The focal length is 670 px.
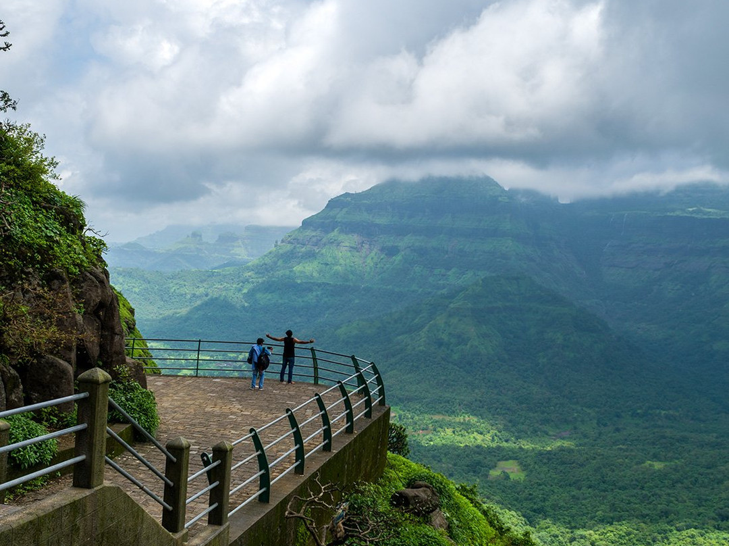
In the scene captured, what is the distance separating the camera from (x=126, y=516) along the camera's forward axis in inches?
242

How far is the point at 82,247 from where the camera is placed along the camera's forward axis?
12.3 metres

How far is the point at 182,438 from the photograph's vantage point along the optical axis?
6957 mm

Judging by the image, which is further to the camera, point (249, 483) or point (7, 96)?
point (7, 96)

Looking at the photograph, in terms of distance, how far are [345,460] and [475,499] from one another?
13.5 m

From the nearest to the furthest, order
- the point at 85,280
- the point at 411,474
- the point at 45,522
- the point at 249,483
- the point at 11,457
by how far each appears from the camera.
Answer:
the point at 45,522
the point at 11,457
the point at 249,483
the point at 85,280
the point at 411,474

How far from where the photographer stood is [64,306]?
10836 mm

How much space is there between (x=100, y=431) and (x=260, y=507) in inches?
152

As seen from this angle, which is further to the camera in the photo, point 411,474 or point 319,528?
point 411,474

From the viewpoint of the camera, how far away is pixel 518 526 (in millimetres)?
63062

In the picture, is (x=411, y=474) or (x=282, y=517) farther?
(x=411, y=474)

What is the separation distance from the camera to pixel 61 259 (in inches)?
444

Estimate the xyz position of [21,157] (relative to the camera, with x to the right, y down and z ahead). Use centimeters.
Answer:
(-634, -214, 1238)

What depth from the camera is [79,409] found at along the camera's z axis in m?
5.62

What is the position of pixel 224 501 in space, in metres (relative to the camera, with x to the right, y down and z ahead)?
(-1.65, 2.69, 7.89)

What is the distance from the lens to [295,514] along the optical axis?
9320mm

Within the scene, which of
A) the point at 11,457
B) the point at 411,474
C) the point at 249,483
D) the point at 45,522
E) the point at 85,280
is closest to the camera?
the point at 45,522

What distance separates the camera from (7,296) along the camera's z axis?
998 centimetres

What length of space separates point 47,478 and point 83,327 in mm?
3205

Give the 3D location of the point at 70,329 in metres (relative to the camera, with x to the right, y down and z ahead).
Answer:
(-4.82, 0.92, 10.97)

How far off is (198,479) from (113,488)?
4525mm

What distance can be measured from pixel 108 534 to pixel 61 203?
821 centimetres

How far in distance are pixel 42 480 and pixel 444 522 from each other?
29.8 feet
